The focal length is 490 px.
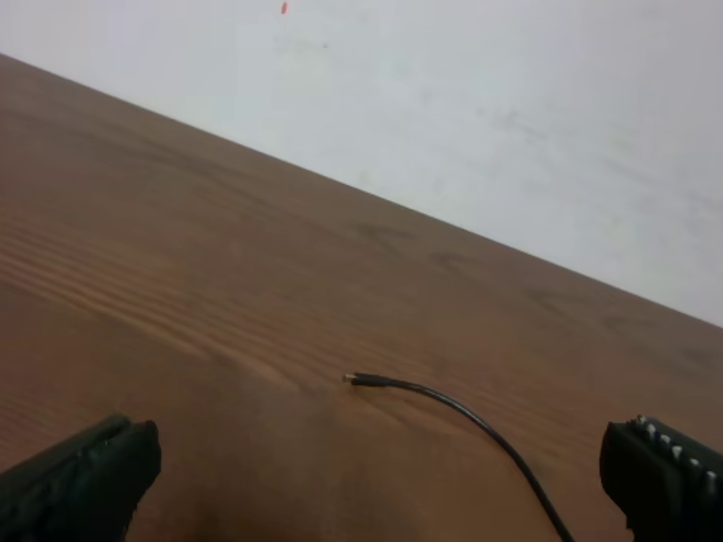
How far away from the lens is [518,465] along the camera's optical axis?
322 mm

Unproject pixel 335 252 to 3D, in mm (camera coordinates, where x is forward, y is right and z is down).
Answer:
(472, -25, -18)

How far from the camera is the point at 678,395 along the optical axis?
45.6 cm

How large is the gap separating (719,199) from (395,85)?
15.83 inches

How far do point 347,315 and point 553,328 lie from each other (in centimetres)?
22.3

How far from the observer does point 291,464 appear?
0.897 feet

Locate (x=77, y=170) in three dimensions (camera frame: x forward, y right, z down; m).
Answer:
(0.447, -0.254, -0.090)

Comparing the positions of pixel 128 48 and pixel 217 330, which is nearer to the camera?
pixel 217 330

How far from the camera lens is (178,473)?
0.819ft

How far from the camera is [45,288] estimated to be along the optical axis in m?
0.32

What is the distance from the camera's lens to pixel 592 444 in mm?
362

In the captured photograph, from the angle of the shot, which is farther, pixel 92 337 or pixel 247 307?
pixel 247 307

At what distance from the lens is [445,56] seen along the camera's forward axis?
0.53 meters

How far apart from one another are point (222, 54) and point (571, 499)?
0.55 meters

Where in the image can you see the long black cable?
(478, 419)

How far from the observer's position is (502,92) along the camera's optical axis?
0.53 m

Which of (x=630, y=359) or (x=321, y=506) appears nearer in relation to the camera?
(x=321, y=506)

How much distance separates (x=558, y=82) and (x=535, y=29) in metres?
0.06
